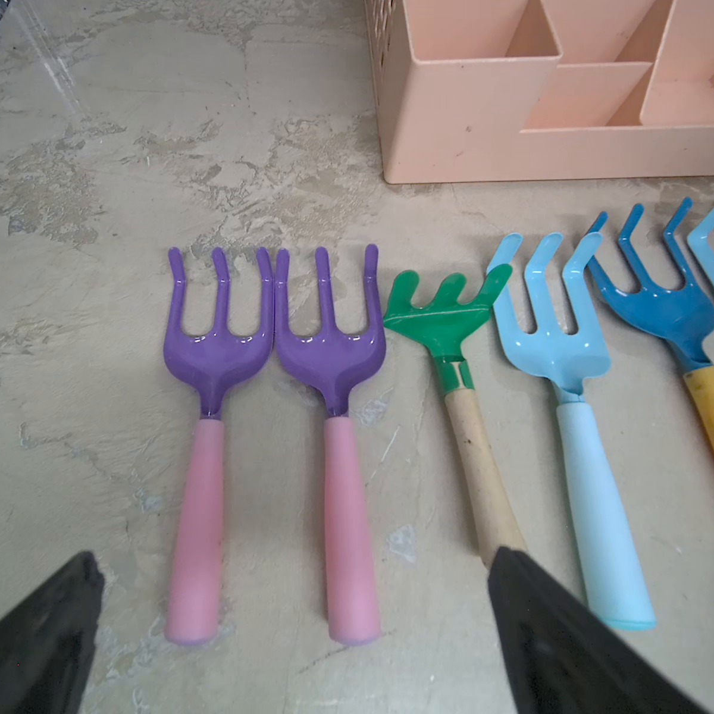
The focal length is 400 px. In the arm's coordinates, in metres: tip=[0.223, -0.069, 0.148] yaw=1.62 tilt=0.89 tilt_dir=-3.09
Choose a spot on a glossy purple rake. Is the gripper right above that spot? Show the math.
Glossy purple rake: pixel (329, 360)
Going straight down, the gripper lands at: (304, 555)
Offset right in the image ≈ 0.016 m
Offset up in the image ≈ 0.104 m
Image right, in the arm's axes = (cos(yaw), sin(yaw)) = (cos(1.62), sin(1.62)) = (-0.049, 0.999)
Image up, in the arm's axes = (-sin(yaw), cos(yaw)) = (-0.999, -0.049)
Move = offset right × image right + offset up × image up = 0.016 × (-0.049, 0.999) + 0.104 × (-0.999, -0.049) = (-0.105, 0.011) m
Target = tip + move = (0.223, -0.069) + (-0.105, 0.011) = (0.118, -0.058) m
Distance to move = √((-0.105)² + 0.011²) = 0.106 m
Lined up (within 0.02 m)? 0.106 ≥ 0.02, so no
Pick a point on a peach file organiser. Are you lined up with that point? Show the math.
Peach file organiser: pixel (523, 90)
Going straight down, the gripper lands at: (304, 555)
Offset right in the image ≈ 0.132 m
Offset up in the image ≈ 0.234 m
Image right, in the arm's axes = (cos(yaw), sin(yaw)) = (cos(1.62), sin(1.62)) = (-0.049, 0.999)
Image up, in the arm's axes = (-sin(yaw), cos(yaw)) = (-0.999, -0.049)
Move = offset right × image right + offset up × image up = 0.132 × (-0.049, 0.999) + 0.234 × (-0.999, -0.049) = (-0.240, 0.120) m
Target = tip + move = (0.223, -0.069) + (-0.240, 0.120) = (-0.017, 0.051) m
Distance to move = √((-0.240)² + 0.120²) = 0.268 m
Lined up (within 0.02 m)? 0.268 ≥ 0.02, so no
